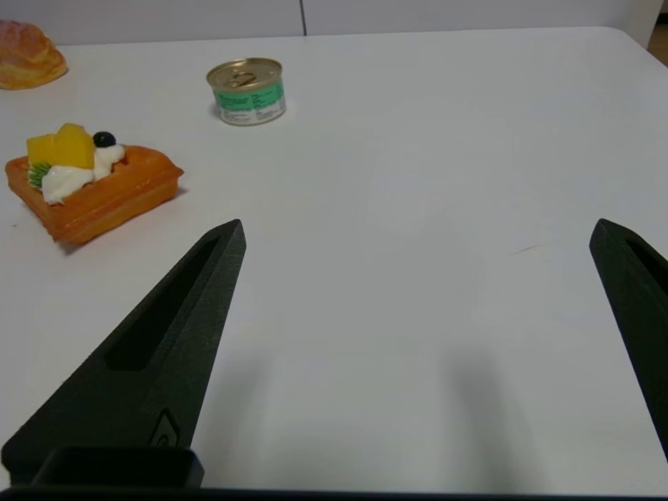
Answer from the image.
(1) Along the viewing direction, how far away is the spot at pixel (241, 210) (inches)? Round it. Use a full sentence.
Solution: The depth of the spot at pixel (241, 210) is 12 inches.
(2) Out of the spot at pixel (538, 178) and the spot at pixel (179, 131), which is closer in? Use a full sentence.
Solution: Between the spot at pixel (179, 131) and the spot at pixel (538, 178), the nearer to the camera turns out to be the spot at pixel (538, 178).
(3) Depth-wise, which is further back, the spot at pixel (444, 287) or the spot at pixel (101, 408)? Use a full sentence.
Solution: When the spot at pixel (444, 287) and the spot at pixel (101, 408) are compared by camera distance, the farther is the spot at pixel (444, 287).
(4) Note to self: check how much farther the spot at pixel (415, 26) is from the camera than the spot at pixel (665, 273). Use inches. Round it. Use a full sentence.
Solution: With the spot at pixel (665, 273) set to zero depth, the spot at pixel (415, 26) sits at 19 inches.
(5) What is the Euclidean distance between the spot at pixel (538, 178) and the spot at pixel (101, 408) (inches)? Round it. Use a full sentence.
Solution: The distance of the spot at pixel (538, 178) from the spot at pixel (101, 408) is about 12 inches.
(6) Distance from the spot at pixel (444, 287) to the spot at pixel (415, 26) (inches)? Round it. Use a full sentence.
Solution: The estimated distance from the spot at pixel (444, 287) to the spot at pixel (415, 26) is 17 inches.
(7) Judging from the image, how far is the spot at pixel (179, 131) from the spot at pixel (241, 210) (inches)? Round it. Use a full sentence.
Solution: Going straight from the spot at pixel (179, 131) to the spot at pixel (241, 210) covers 6 inches.
